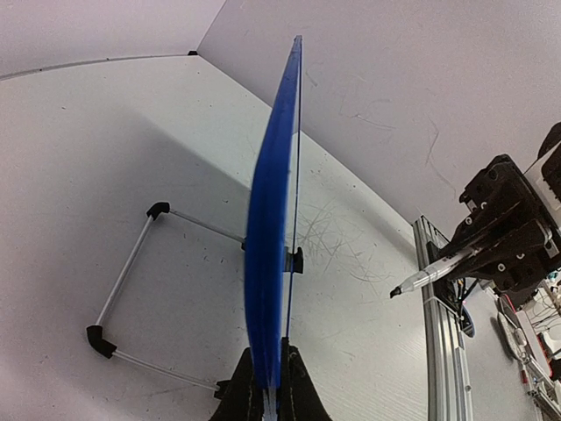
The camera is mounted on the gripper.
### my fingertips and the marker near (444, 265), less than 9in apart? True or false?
true

